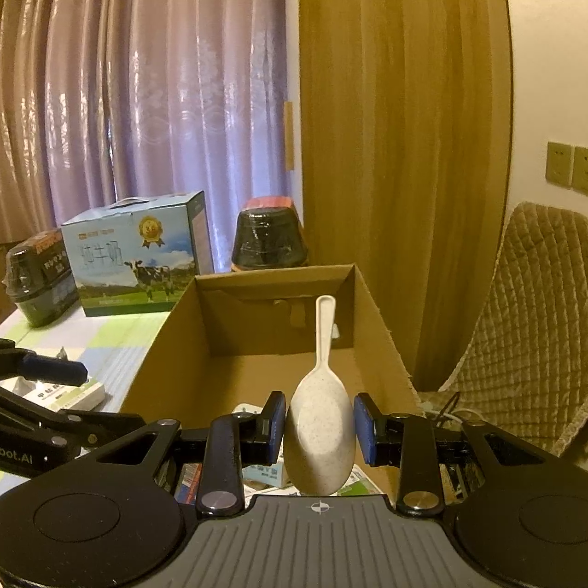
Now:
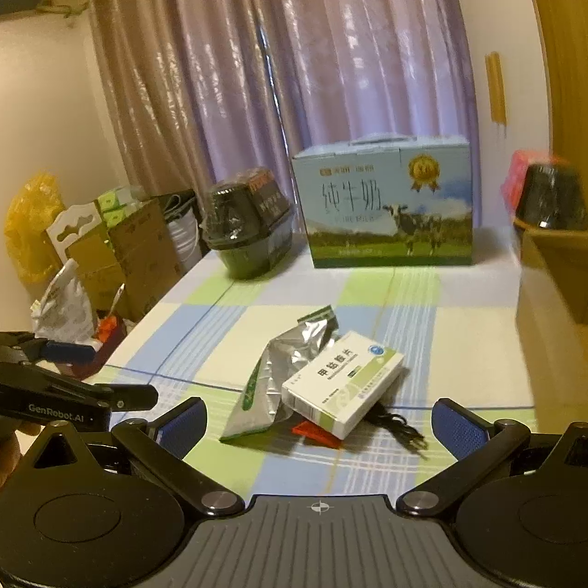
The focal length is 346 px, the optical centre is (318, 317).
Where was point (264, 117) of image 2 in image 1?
[100, 168]
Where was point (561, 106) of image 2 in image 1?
[313, 148]
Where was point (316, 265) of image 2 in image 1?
[86, 314]
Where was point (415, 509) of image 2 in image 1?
on the gripper
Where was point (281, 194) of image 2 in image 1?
[66, 252]
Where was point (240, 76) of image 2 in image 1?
[84, 128]
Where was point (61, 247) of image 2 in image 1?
out of view
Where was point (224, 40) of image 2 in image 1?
[76, 91]
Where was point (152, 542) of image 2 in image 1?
on the gripper
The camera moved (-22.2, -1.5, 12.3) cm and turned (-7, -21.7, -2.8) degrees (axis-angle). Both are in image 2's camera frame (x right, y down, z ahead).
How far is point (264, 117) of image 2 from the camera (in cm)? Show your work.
In image 1: (100, 168)
Lens distortion: too large to triangulate
Depth ≈ 132.7 cm
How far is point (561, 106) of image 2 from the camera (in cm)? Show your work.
In image 1: (313, 148)
Lens distortion: too large to triangulate
Depth ≈ 44.2 cm
